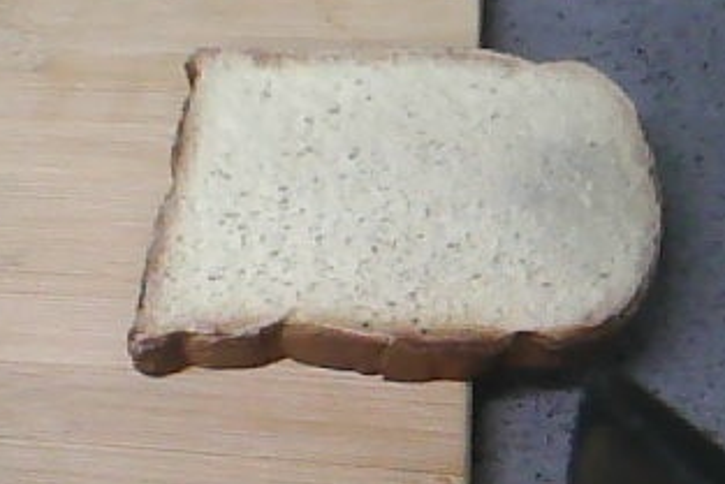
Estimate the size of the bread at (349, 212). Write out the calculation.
Physical size ≈ 13.5 cm
Edges: (161, 209), (659, 218)
Size in the image = √((659 - 161)² + (218 - 209)²) = 498 px
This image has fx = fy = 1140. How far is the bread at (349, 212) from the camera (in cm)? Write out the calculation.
Depth = focal length · physical size / size in the image = 1140 · 13.5 / 498 = 30.9 cm
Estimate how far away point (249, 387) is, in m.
0.304
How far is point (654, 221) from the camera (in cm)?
30.3
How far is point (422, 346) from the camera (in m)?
0.288
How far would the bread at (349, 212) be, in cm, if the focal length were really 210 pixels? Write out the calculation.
Depth = focal length · physical size / size in the image = 210 · 13.5 / 498 = 5.7 cm
